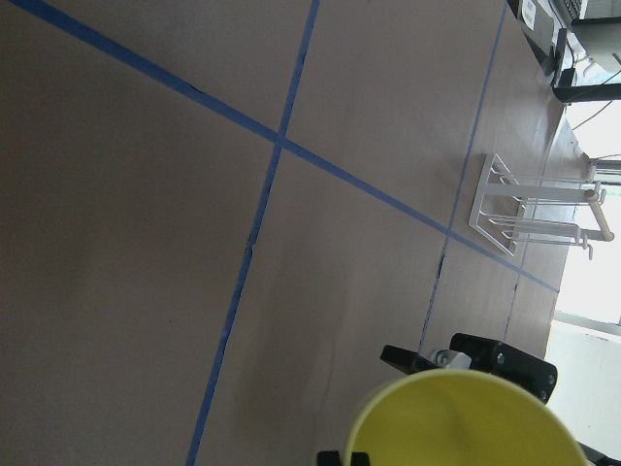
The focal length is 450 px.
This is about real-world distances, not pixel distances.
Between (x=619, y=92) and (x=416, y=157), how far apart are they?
81.1 centimetres

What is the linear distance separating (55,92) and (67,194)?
6.3cm

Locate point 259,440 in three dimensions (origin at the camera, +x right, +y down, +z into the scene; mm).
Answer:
(-53, 209, 461)

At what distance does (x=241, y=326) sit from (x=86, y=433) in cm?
14.8

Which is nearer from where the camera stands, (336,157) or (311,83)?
(311,83)

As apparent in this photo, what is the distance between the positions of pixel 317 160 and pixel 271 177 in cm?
6.6

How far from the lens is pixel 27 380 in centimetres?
29.1

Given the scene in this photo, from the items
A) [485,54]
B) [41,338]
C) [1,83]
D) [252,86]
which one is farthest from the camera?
[485,54]

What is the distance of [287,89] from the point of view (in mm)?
419

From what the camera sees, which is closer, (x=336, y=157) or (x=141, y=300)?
(x=141, y=300)

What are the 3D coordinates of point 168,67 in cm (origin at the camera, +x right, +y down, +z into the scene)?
(-10.4, -12.3, 33.0)

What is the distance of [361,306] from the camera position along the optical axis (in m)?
0.564

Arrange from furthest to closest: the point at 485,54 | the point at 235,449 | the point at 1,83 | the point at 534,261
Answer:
1. the point at 534,261
2. the point at 485,54
3. the point at 235,449
4. the point at 1,83

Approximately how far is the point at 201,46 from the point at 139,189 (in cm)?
12.1

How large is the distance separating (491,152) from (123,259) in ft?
2.199

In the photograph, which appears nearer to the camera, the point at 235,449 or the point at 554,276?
the point at 235,449

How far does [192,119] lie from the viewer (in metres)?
0.351

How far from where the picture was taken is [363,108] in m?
0.507

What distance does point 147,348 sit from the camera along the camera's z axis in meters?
0.351

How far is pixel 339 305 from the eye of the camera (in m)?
0.529

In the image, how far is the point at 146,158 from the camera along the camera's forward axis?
32.8 cm

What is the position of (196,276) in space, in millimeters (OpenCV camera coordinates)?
(-95, 34, 376)

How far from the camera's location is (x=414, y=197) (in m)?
0.621
